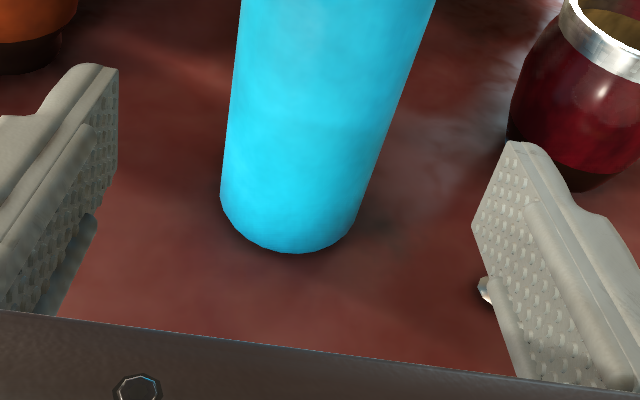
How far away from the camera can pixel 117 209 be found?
32.3cm

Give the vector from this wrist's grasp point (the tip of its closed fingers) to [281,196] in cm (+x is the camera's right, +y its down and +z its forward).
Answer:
(-1.6, 1.0, 13.8)

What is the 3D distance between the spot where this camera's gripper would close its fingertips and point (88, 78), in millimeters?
55

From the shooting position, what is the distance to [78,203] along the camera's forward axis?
0.124 m

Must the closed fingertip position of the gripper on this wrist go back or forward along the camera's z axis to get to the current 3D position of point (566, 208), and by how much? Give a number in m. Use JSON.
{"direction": "back", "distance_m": 0.027}

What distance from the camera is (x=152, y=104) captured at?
0.385 m

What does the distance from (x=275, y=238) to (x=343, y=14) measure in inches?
5.24

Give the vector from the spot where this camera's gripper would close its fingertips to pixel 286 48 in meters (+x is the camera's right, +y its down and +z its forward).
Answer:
(-0.011, -0.047, 0.082)

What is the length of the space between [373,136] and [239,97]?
6.3 centimetres

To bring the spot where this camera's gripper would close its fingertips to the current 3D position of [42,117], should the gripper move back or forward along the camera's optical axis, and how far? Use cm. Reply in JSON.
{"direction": "back", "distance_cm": 3.9}

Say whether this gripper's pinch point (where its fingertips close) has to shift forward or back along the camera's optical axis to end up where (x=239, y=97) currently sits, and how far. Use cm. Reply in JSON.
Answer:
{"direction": "forward", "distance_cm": 12.0}

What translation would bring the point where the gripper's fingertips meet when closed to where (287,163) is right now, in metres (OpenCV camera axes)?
(-0.012, -0.005, 0.122)

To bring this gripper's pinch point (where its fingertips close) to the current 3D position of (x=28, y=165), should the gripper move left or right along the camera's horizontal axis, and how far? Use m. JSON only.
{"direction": "left", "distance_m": 0.047}

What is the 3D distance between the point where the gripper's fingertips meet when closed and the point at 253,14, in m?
0.110

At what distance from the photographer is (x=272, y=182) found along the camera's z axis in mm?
286

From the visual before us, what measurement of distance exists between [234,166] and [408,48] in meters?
0.106

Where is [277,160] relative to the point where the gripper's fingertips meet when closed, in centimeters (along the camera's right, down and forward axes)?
(-1.7, -0.6, 12.3)

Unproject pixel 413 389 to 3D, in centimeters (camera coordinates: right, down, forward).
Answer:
(1.0, 2.1, 6.7)

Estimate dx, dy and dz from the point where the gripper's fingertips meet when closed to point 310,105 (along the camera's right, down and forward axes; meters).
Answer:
(-0.001, -0.027, 0.097)

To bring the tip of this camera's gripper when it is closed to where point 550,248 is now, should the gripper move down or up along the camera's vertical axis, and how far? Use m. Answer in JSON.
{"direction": "down", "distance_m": 0.021}
